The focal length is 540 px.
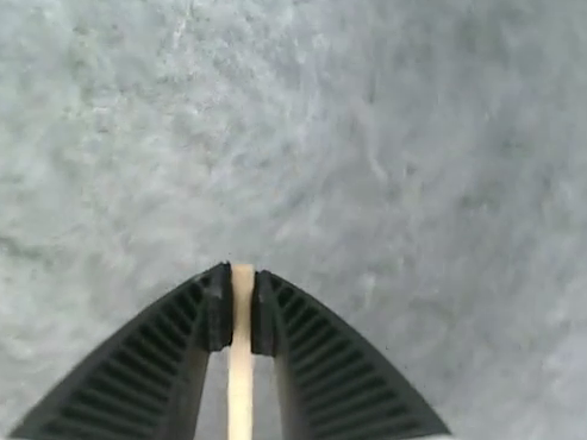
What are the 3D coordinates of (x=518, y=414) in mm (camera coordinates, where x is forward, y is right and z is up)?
(261, 106, -92)

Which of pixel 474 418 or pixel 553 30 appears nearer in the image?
pixel 553 30

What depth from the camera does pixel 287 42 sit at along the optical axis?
0.221 m

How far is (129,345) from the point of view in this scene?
101mm

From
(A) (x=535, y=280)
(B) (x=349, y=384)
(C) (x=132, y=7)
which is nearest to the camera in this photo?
(B) (x=349, y=384)

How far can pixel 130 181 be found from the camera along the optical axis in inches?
9.05

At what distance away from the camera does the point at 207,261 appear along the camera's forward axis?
0.239 meters

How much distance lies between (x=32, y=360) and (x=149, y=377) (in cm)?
17.9

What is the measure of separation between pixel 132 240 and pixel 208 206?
0.037 metres

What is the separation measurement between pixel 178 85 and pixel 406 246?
0.122 metres

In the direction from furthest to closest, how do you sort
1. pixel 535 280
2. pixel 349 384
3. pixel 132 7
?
pixel 535 280, pixel 132 7, pixel 349 384

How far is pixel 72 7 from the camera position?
214 mm

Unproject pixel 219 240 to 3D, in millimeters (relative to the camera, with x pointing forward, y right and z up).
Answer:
(237, -33, -9)

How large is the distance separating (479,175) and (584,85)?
2.27 inches

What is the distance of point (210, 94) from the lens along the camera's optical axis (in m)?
0.224

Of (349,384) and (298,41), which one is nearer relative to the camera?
(349,384)

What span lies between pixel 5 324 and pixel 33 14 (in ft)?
0.442

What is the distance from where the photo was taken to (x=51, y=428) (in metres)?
0.082

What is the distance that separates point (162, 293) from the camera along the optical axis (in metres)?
0.241

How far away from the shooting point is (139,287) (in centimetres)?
24.0

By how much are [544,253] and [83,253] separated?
0.674 ft

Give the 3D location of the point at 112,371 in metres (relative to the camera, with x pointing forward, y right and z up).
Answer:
(0.095, -0.032, -0.026)
